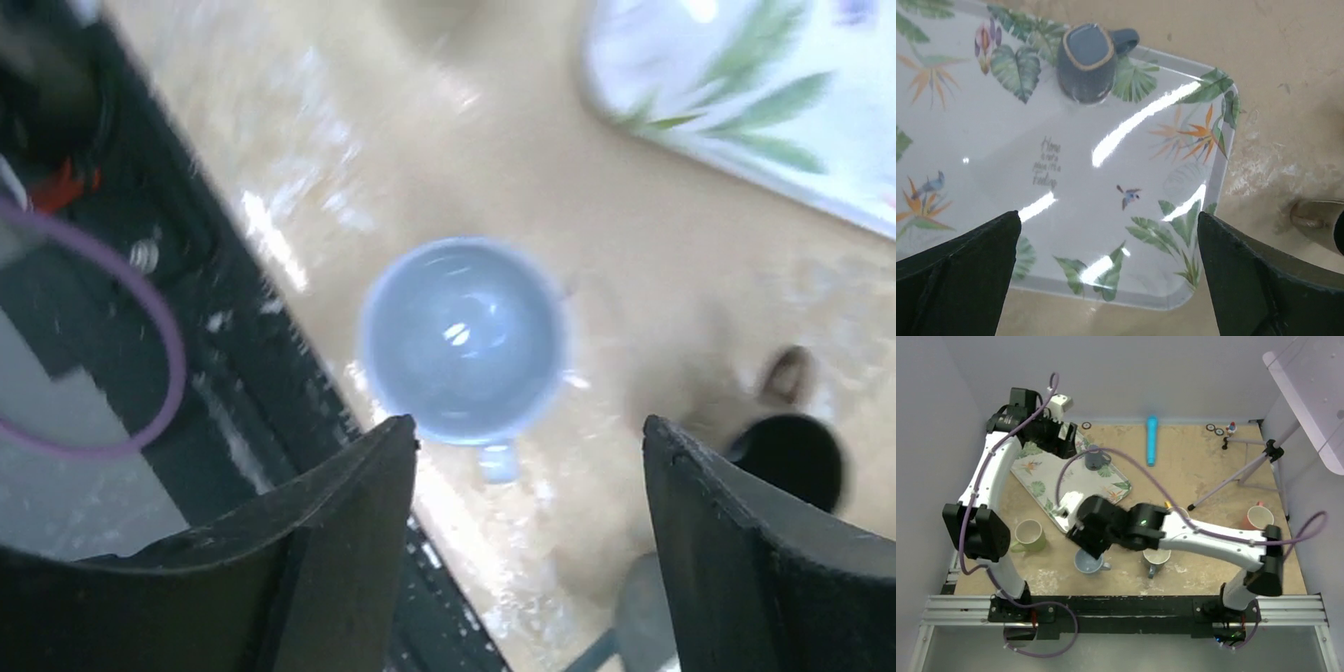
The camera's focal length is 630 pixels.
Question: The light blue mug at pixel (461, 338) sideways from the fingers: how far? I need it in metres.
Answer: 0.034 meters left.

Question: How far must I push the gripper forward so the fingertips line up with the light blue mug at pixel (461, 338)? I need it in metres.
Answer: About 0.143 meters, forward only.

